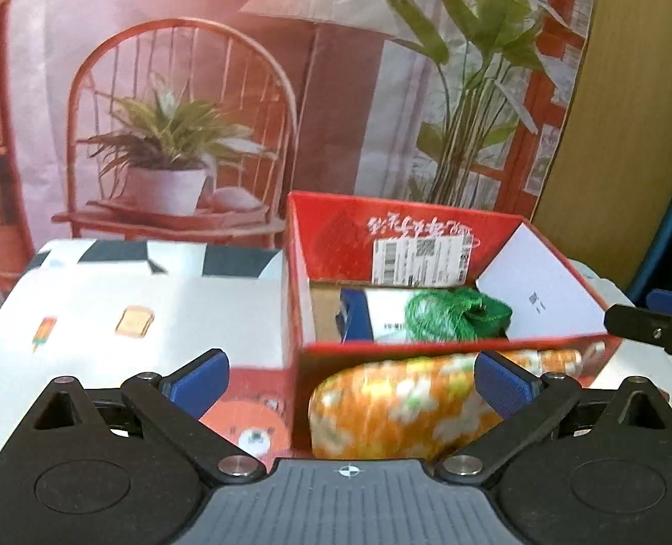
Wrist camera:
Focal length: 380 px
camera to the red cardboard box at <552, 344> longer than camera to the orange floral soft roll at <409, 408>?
Yes
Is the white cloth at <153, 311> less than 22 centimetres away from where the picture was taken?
No
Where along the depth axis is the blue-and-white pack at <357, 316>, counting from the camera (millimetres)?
372
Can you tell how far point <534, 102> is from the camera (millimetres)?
582
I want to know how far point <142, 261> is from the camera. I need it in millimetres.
476
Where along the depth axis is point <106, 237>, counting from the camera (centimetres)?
63.0
